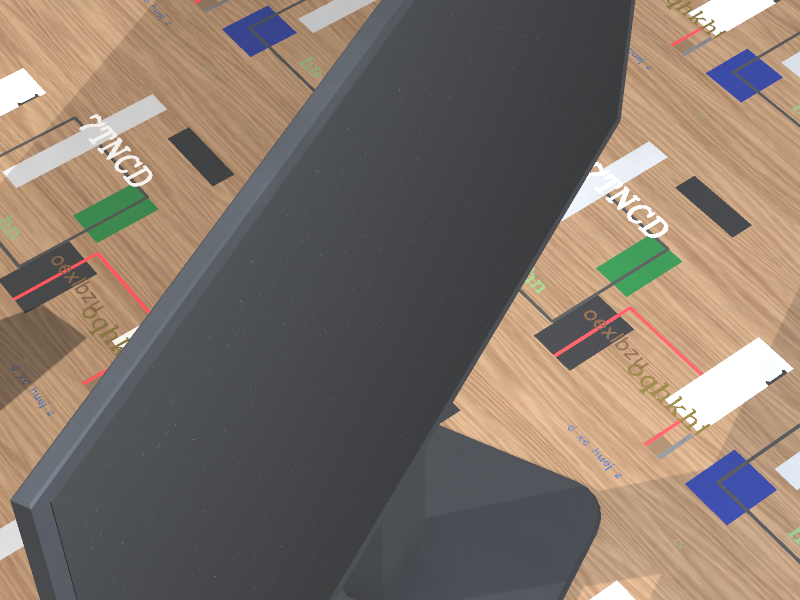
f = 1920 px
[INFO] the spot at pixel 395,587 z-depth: 1.14 m
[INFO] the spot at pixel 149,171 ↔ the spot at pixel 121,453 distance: 0.73 m
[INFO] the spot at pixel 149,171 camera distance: 1.37 m
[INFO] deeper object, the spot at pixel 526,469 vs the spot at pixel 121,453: the spot at pixel 526,469
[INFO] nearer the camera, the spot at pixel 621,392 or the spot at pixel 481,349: the spot at pixel 481,349
